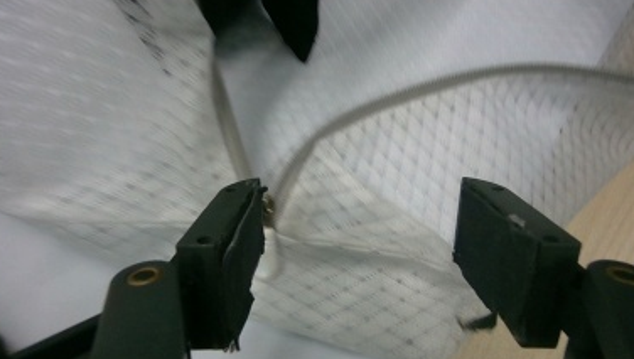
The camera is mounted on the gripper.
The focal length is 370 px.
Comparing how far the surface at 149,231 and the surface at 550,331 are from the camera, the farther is the surface at 149,231.
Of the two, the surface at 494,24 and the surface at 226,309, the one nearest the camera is the surface at 226,309.
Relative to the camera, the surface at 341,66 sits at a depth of 15.2 cm.
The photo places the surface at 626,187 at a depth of 15.5 cm.
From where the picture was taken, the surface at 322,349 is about 12.7 cm away.
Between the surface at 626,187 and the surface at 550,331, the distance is 12.9 cm.
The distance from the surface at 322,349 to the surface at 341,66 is 11.0 cm.
